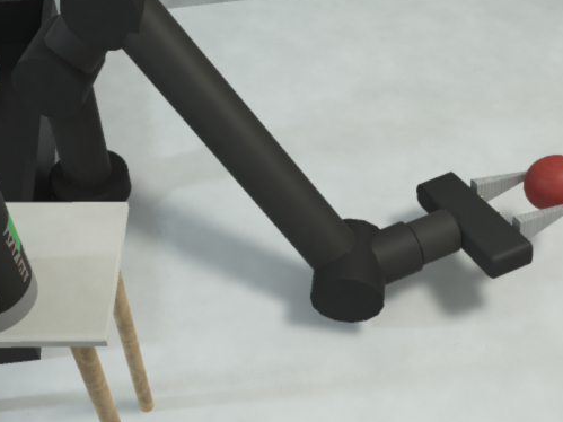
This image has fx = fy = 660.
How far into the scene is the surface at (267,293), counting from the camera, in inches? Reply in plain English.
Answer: The distance from the camera to the surface at (267,293) is 29.1 inches.
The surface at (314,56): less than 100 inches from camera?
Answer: yes
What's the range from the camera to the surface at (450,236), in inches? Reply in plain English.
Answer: Looking through the camera, the surface at (450,236) is about 27.1 inches away.
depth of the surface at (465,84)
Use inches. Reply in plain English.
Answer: In camera coordinates, the surface at (465,84) has a depth of 40.1 inches.
